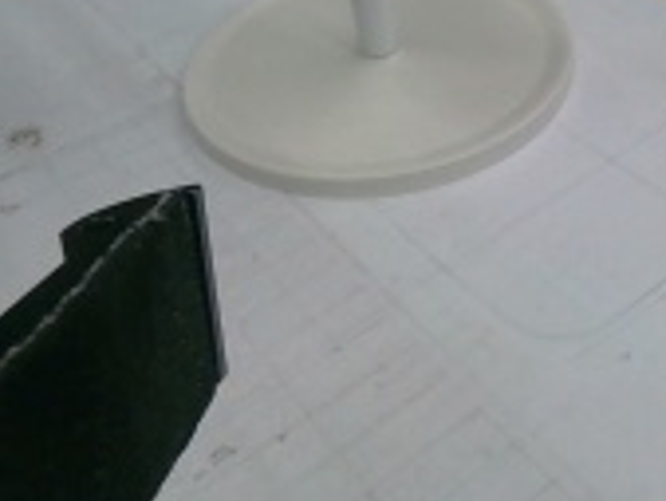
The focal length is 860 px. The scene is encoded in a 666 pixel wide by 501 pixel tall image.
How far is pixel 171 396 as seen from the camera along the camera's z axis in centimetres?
8.6

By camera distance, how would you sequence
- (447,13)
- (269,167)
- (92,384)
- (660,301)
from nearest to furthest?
(92,384) < (660,301) < (269,167) < (447,13)

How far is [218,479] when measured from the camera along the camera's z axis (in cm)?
31.6

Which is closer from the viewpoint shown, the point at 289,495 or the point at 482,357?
the point at 289,495

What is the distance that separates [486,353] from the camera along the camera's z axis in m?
0.328

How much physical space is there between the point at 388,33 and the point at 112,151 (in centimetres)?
15.2

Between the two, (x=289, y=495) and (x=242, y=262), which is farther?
(x=242, y=262)

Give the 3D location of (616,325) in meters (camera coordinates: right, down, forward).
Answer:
(0.110, 0.030, 0.323)

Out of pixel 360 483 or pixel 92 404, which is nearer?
pixel 92 404

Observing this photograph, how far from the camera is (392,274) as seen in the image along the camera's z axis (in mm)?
365

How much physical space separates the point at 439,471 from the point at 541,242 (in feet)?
0.371

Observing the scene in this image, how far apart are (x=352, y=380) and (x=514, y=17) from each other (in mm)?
244

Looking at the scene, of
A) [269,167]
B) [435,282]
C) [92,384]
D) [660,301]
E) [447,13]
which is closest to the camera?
[92,384]

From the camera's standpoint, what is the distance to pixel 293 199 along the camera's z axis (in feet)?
1.347

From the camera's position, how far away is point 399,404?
0.321 meters

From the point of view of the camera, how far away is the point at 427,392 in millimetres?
322

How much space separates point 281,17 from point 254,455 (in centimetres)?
28.1

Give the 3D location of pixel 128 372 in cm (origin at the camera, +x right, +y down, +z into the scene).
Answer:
(-1.7, 1.0, 7.9)

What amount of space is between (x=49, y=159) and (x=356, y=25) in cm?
16.9

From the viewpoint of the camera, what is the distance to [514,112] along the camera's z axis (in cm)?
40.8

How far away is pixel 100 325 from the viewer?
0.075 m

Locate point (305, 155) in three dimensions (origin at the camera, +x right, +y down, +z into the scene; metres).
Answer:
(-0.011, -0.045, 0.415)

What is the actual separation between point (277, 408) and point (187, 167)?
0.156 metres
